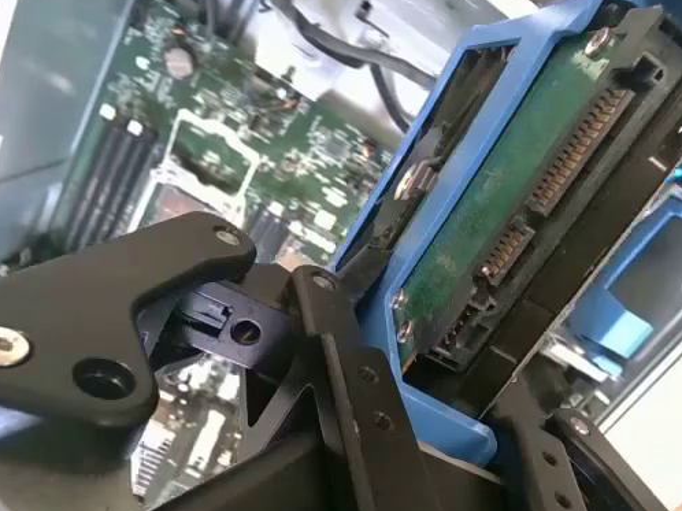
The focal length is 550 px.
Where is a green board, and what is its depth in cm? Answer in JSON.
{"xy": [564, 84], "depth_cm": 11.5}
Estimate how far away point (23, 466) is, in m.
0.064
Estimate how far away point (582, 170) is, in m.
0.109
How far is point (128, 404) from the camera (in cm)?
6.8
